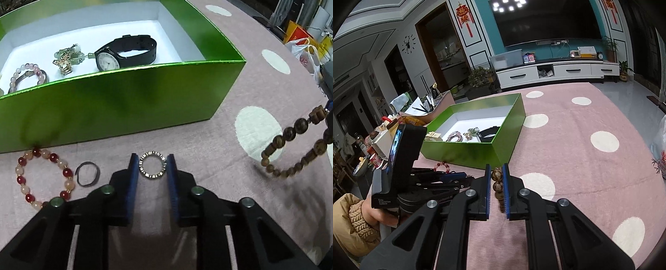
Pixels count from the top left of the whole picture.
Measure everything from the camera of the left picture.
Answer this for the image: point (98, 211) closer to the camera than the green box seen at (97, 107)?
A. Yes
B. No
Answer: A.
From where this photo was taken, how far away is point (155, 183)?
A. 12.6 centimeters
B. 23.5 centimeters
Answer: A.
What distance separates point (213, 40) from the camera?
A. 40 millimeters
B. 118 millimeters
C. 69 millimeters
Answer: B.
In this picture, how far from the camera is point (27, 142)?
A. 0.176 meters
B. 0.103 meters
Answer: B.
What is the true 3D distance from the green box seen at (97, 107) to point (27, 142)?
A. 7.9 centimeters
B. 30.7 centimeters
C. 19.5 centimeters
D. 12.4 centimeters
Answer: A.
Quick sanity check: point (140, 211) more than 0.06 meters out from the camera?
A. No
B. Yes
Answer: B.
